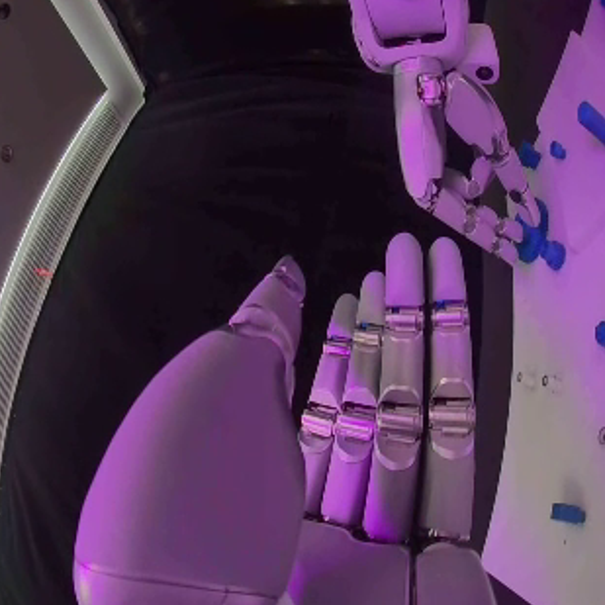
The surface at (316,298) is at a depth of 672 mm.
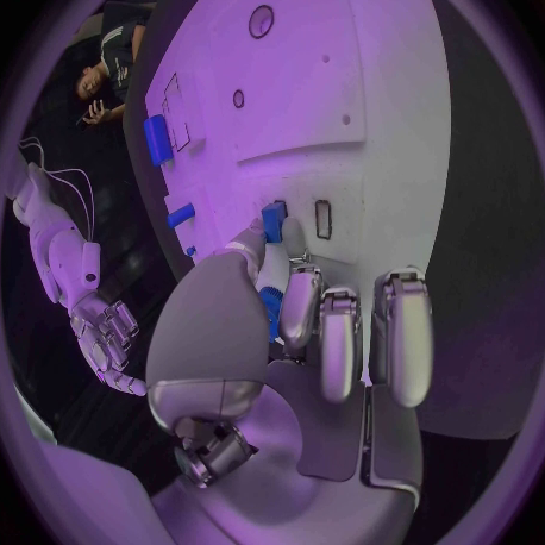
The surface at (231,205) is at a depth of 174 mm.
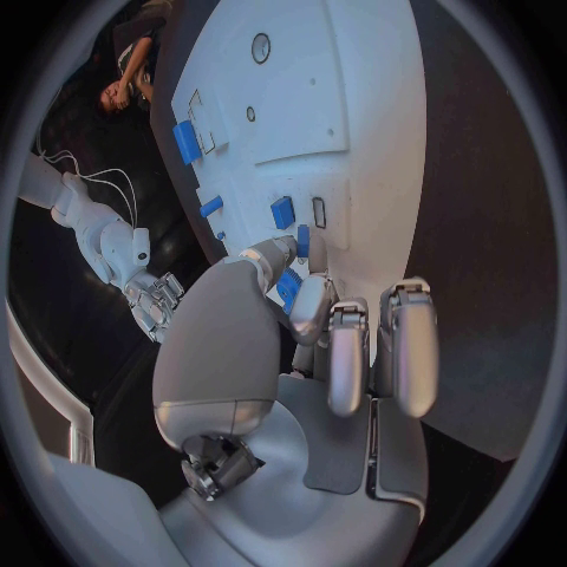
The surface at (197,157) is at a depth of 217 mm.
